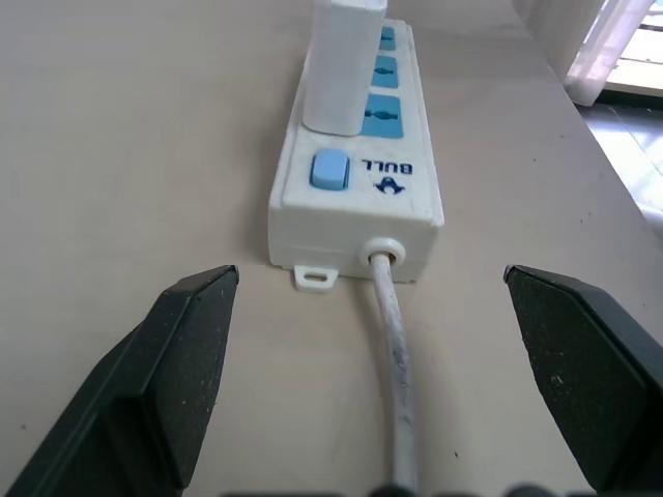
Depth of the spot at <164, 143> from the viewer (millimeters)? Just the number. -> 190
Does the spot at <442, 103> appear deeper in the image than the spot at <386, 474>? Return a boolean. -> true
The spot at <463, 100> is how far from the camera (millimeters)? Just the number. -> 246
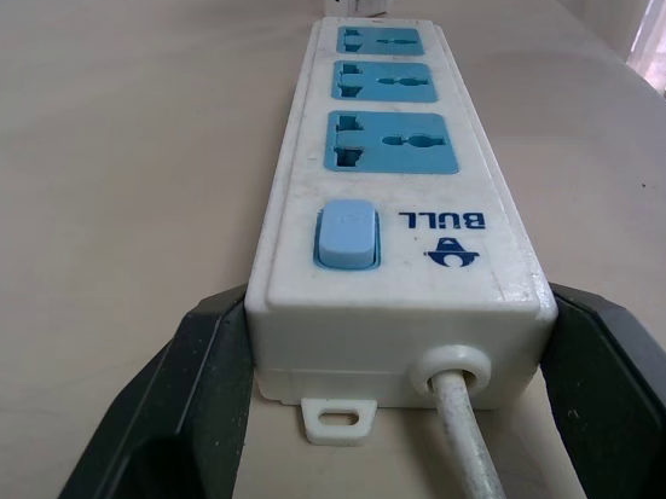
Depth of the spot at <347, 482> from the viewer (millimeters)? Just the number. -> 91
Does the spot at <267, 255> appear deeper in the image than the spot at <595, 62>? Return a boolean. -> false
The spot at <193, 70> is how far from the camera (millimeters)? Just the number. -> 236
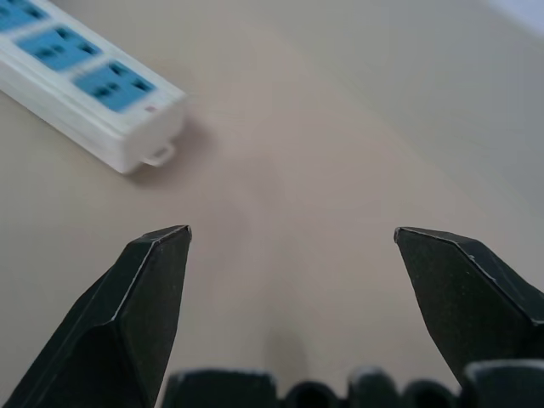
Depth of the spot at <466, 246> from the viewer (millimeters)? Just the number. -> 74
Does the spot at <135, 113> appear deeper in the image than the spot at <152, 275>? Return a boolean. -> true
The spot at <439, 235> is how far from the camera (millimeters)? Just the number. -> 84
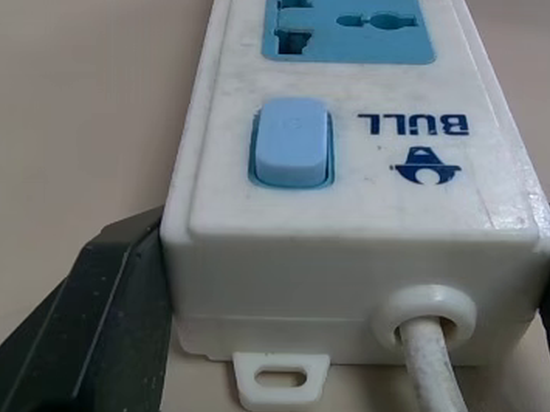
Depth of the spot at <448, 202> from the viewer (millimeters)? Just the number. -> 88
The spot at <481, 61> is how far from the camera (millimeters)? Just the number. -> 114
